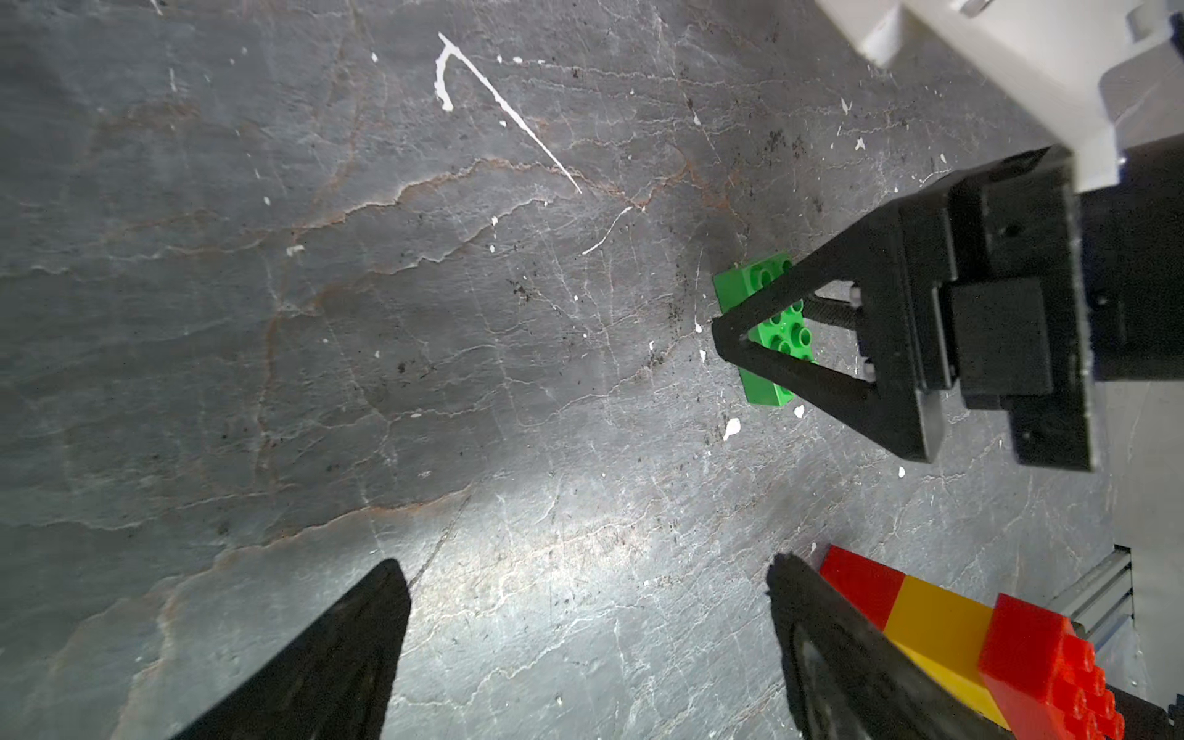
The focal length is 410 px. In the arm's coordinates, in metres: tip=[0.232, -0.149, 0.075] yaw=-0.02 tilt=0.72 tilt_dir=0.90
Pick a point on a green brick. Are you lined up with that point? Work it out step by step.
Green brick: pixel (783, 332)
Where the gripper would land if it went straight down: (509, 515)
Offset right in the image ≈ 0.115 m
Offset up in the image ≈ 0.066 m
Image right, in the arm's axes = (cos(yaw), sin(yaw)) = (cos(-0.02), sin(-0.02)) = (1.000, -0.020)
Image up, in the arm's axes = (-sin(yaw), cos(yaw)) = (0.020, 1.000)
Move = offset right × image right + offset up × image up = 0.115 × (1.000, -0.020) + 0.066 × (0.020, 1.000) = (0.116, 0.064) m
Target = tip + move = (0.232, -0.149) + (0.116, 0.064) = (0.348, -0.085) m
Length of the move = √(0.116² + 0.064²) = 0.132 m
Lined up (within 0.02 m)? 0.132 ≥ 0.02, so no
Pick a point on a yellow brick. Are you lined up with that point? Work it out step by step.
Yellow brick: pixel (939, 623)
Where the gripper would land if it went straight down: (509, 515)
Offset right in the image ≈ 0.181 m
Offset up in the image ≈ -0.054 m
Image right, in the arm's axes = (cos(yaw), sin(yaw)) = (cos(-0.02), sin(-0.02)) = (1.000, -0.020)
Image up, in the arm's axes = (-sin(yaw), cos(yaw)) = (0.020, 1.000)
Move = offset right × image right + offset up × image up = 0.181 × (1.000, -0.020) + (-0.054) × (0.020, 1.000) = (0.180, -0.058) m
Target = tip + move = (0.232, -0.149) + (0.180, -0.058) = (0.412, -0.207) m
Length of the move = √(0.180² + (-0.058)²) = 0.189 m
Lined up (within 0.02 m)? 0.189 ≥ 0.02, so no
